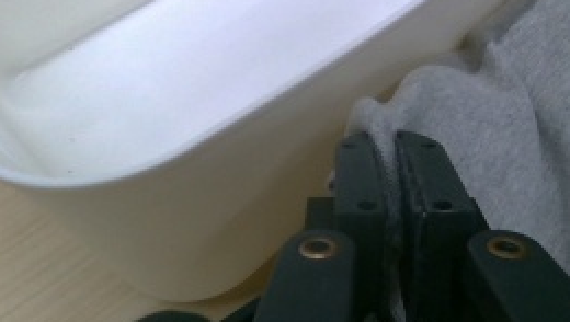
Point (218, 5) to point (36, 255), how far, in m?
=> About 0.169m
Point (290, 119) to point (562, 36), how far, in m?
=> About 0.146m
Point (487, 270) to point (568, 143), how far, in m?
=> About 0.137m
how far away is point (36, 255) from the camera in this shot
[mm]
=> About 205mm
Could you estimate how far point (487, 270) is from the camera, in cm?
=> About 6.4cm
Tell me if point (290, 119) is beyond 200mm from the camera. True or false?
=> False
